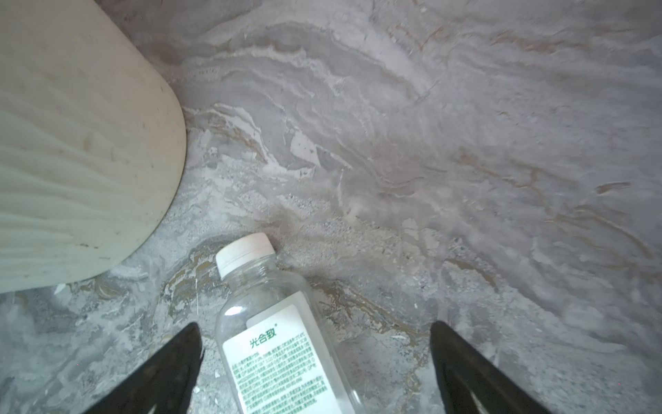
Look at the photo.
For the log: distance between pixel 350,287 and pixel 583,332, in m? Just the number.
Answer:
0.158
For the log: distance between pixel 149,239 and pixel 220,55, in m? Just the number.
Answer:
0.185
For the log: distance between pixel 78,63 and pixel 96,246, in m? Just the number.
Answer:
0.114
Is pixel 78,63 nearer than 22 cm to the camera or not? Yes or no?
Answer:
yes
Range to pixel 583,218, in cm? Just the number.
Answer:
17.0
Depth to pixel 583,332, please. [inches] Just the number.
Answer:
6.2
